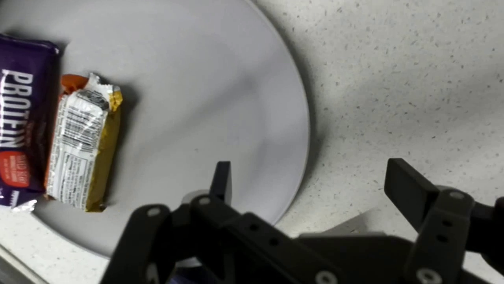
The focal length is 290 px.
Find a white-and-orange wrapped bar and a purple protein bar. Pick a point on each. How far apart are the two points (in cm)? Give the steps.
White-and-orange wrapped bar: at (78, 146), depth ~ 21.5 cm
Purple protein bar: at (23, 55), depth ~ 20.3 cm
Offset in the image plane ~ 7.1 cm
Depth offset = 21.5 - 20.3 = 1.2 cm
Straight-line distance = sqrt(offset in the image plane**2 + depth offset**2) = sqrt(7.1**2 + 1.2**2) = 7.2 cm
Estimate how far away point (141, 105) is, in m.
0.23
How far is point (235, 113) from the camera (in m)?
0.23
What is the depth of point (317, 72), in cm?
21.7
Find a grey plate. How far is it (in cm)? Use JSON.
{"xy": [197, 79], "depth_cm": 22.0}
